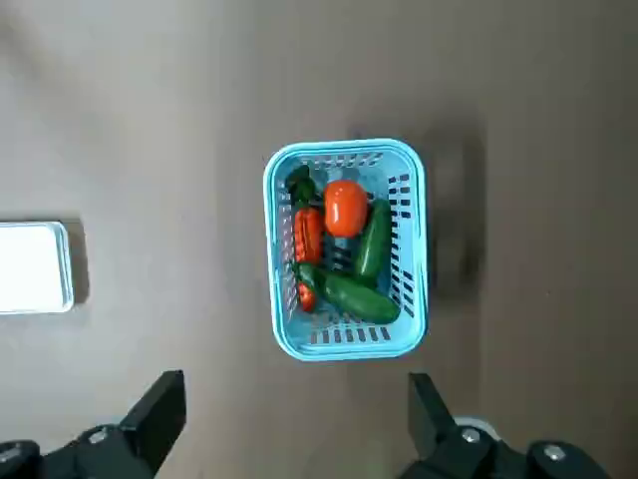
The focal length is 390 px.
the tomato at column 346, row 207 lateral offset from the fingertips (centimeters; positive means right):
4.4
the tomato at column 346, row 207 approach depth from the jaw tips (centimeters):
40.2
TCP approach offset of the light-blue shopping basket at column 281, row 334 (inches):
12.6
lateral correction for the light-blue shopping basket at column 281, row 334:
left
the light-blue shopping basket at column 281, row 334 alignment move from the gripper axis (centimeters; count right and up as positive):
(-4.1, -10.0)
